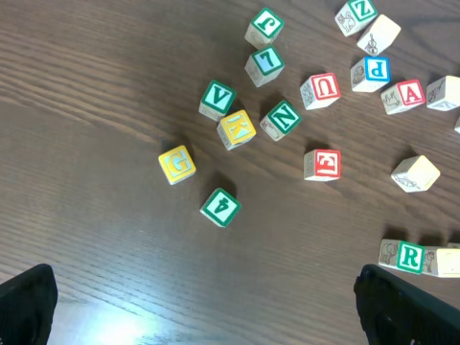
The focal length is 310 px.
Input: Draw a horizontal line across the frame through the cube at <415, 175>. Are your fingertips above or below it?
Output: below
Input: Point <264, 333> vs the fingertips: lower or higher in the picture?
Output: lower
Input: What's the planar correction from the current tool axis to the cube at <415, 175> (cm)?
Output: 23.6 cm to the right, 8.2 cm down
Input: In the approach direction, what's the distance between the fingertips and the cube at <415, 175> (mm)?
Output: 237 mm
